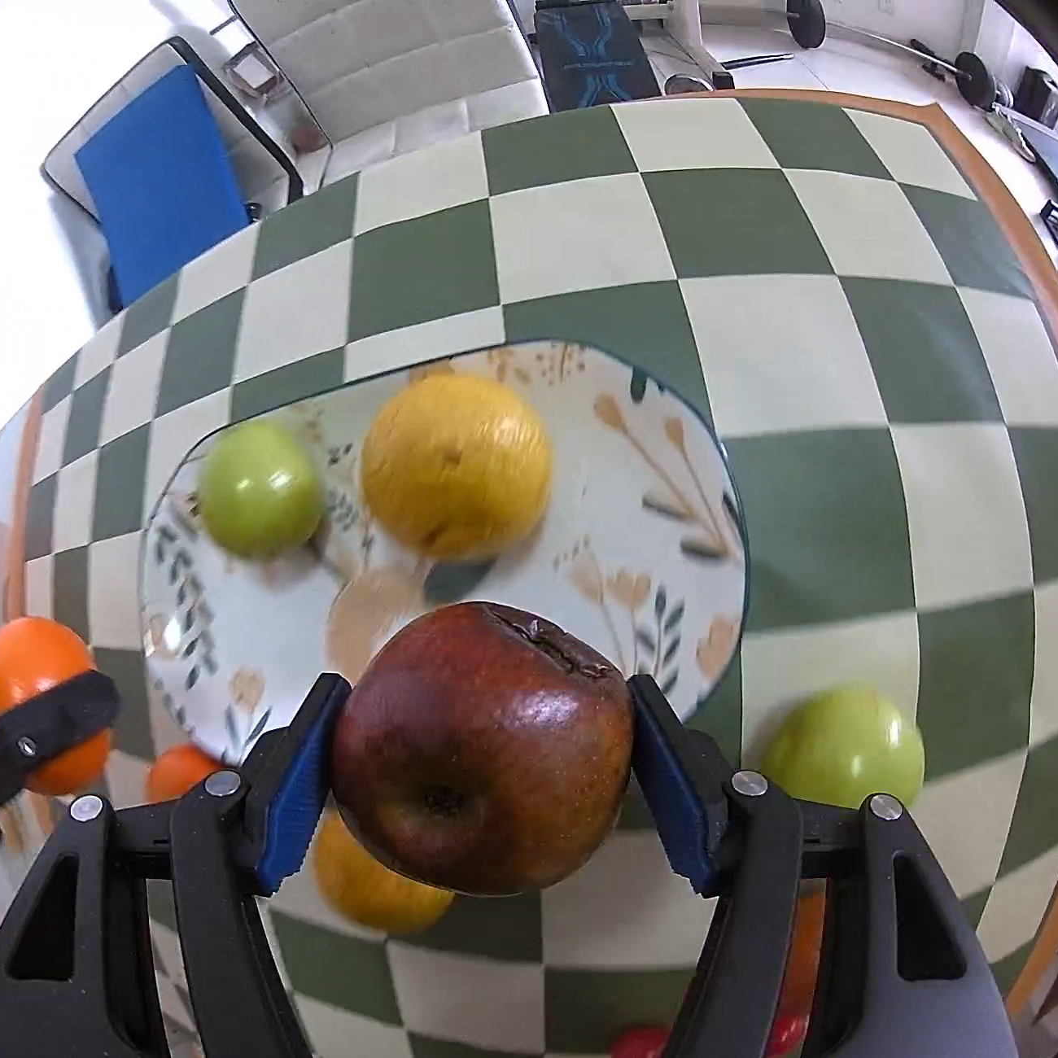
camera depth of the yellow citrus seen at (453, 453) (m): 0.13
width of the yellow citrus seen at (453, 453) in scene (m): 0.06
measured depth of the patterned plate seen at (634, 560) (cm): 17
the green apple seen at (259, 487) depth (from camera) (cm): 17
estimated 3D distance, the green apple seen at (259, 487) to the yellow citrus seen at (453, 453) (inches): 3
